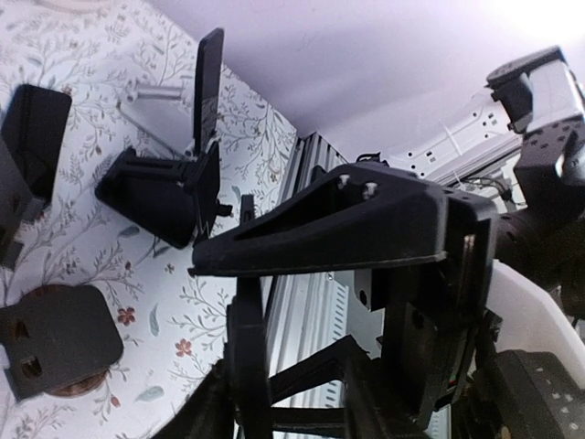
Depth aside, aligning with the phone @ (35,121) needs a move of 25.7cm to the left and 7.3cm up.
